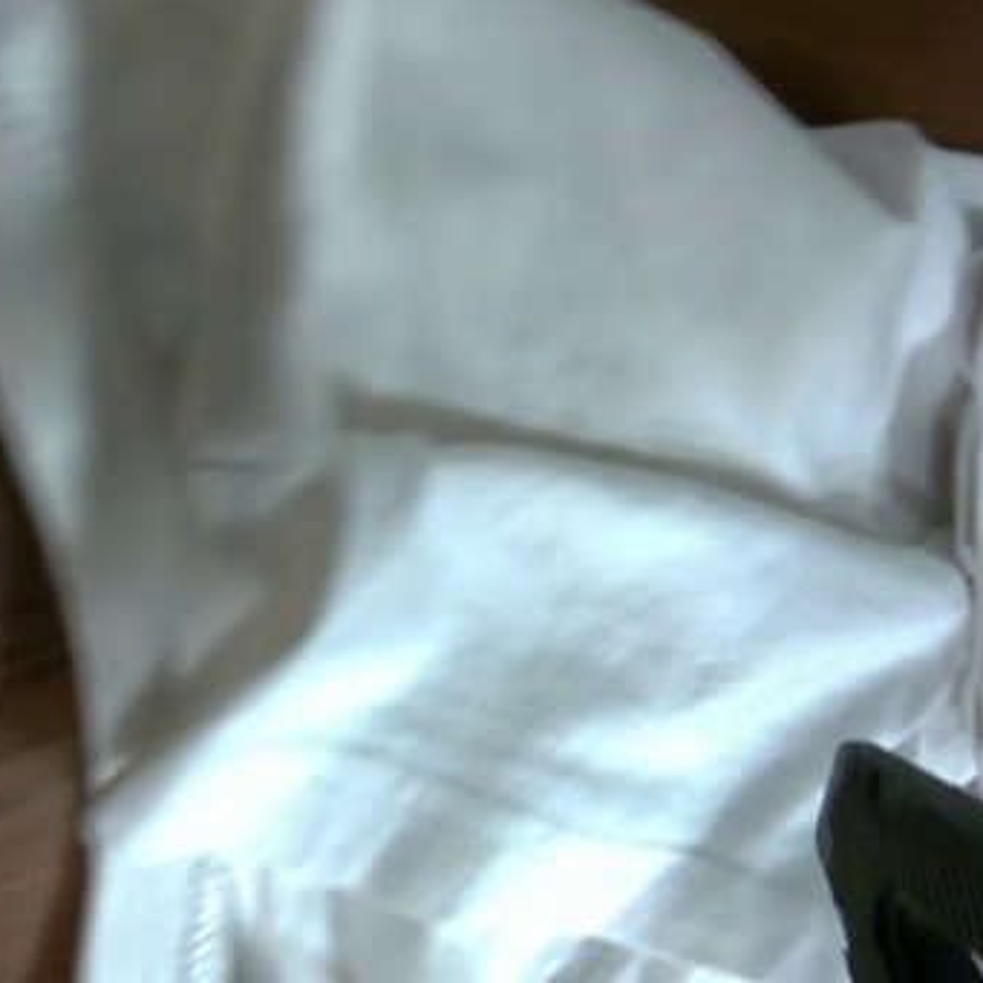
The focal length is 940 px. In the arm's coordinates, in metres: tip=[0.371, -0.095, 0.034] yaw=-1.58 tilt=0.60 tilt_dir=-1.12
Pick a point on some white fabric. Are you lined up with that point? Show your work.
White fabric: pixel (497, 361)
Spot straight below the gripper: (204, 652)
Gap right in the image ≈ 0.055 m
Gap up in the image ≈ 0.038 m
Image right, in the arm's axes = (cos(yaw), sin(yaw)) = (cos(-1.58), sin(-1.58)) = (-0.009, -1.000)
Image up, in the arm's axes = (-sin(yaw), cos(yaw)) = (1.000, -0.009)
Move = gap right · image right + gap up · image up = 0.055 · (-0.009, -1.000) + 0.038 · (1.000, -0.009) = (0.038, -0.055) m
Target = tip + move = (0.371, -0.095) + (0.038, -0.055) = (0.409, -0.150) m
Distance to move = √(0.038² + (-0.055)²) = 0.067 m
Lined up (within 0.02 m)? 0.067 ≥ 0.02, so no
